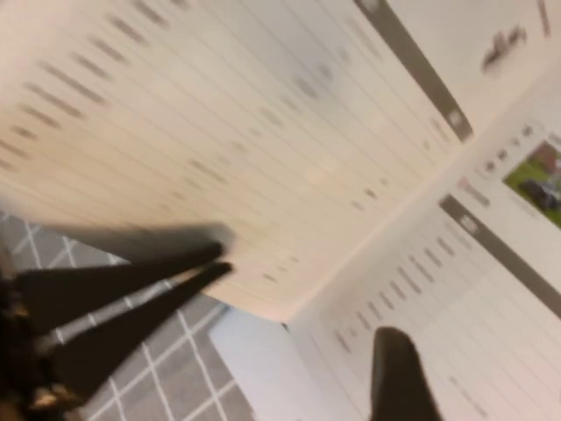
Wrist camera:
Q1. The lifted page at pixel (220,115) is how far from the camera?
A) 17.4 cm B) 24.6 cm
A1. A

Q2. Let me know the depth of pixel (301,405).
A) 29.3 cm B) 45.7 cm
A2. A

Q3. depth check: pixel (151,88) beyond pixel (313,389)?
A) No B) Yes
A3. A

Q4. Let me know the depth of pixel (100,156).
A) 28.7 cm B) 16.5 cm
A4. B

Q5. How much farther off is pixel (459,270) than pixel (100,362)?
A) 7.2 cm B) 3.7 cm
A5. A

